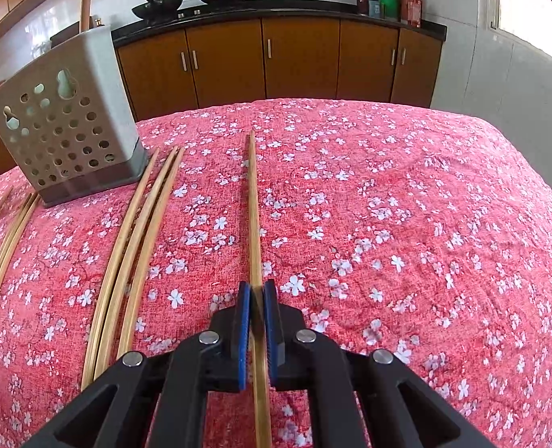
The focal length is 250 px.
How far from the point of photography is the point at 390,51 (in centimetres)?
108.6

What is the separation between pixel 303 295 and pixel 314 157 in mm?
132

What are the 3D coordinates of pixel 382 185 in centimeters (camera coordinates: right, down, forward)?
(9.0, -3.2, 19.3)

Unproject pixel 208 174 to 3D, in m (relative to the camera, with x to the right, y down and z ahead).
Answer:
(-0.056, -0.042, 0.199)

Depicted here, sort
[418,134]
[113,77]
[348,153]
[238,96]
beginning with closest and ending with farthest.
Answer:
[113,77], [348,153], [418,134], [238,96]

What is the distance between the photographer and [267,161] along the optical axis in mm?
211

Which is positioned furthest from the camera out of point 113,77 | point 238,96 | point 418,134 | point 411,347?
point 238,96

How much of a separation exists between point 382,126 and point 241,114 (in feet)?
0.565

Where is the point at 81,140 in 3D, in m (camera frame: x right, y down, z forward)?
(-0.161, -0.072, 0.152)

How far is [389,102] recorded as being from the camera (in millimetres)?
1360

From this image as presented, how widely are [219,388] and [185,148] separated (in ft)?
0.715

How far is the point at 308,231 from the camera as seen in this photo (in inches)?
6.20

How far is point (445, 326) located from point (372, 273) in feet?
0.189

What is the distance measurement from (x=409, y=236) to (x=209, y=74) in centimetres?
131.3

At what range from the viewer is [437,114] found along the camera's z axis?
326 millimetres

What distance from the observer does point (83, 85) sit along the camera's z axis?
0.119 m

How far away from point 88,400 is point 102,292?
9.8cm

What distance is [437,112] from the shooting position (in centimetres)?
33.3

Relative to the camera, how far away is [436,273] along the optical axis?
0.433 feet

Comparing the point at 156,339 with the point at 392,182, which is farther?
the point at 392,182

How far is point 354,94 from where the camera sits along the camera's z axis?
131.0 centimetres

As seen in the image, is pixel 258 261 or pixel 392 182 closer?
pixel 258 261

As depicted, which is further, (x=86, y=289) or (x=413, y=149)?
(x=413, y=149)
